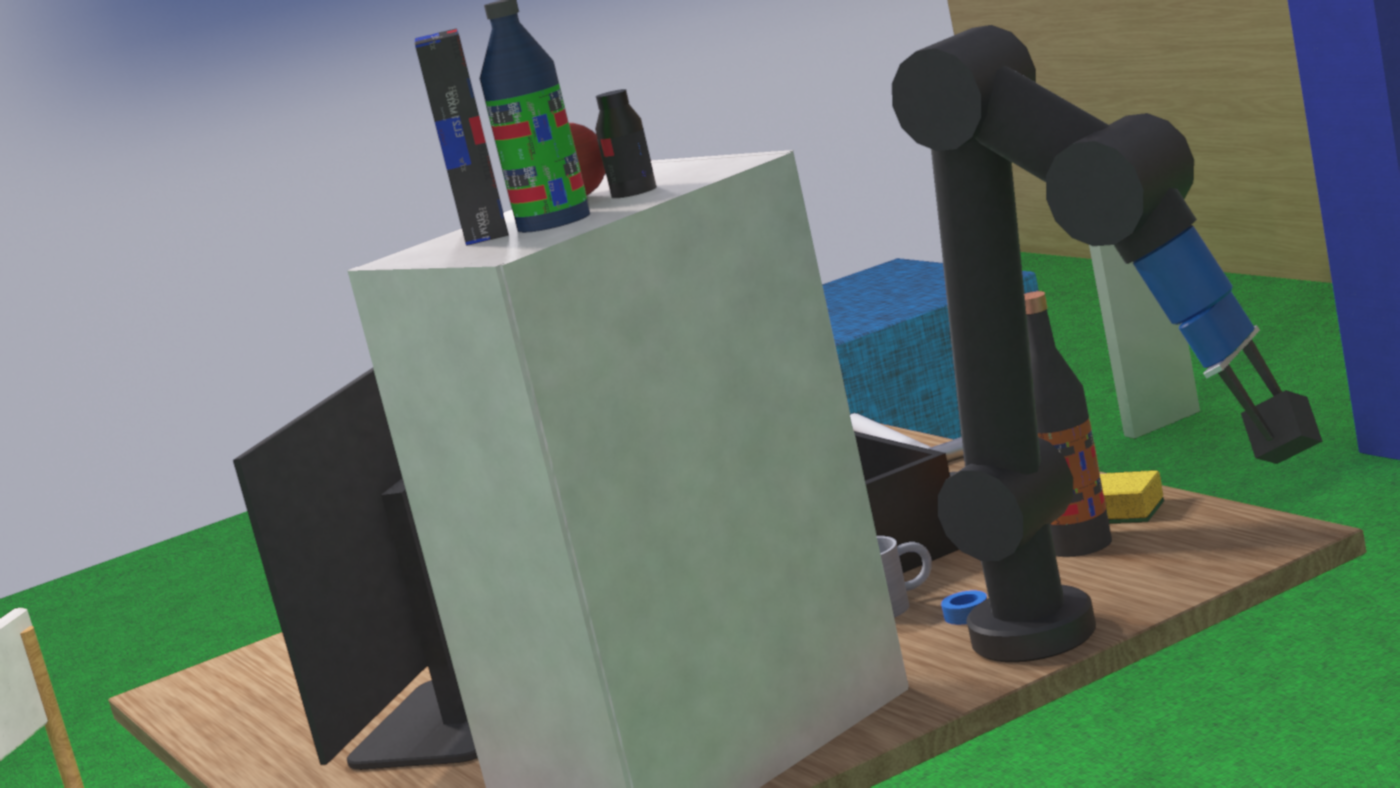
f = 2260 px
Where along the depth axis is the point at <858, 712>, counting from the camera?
Somewhere near 2.26 m.
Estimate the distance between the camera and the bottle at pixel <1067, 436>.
It's about 2.54 m away.
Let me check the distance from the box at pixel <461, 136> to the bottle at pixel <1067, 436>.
Straight line: 0.85 m.
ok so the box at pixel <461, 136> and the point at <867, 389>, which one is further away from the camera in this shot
The more distant is the point at <867, 389>.
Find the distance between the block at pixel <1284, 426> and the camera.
Maybe 2.09 m.
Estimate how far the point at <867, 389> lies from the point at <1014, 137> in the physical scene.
I get 2.23 m.
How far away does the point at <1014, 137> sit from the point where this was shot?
It's roughly 2.13 m from the lens.
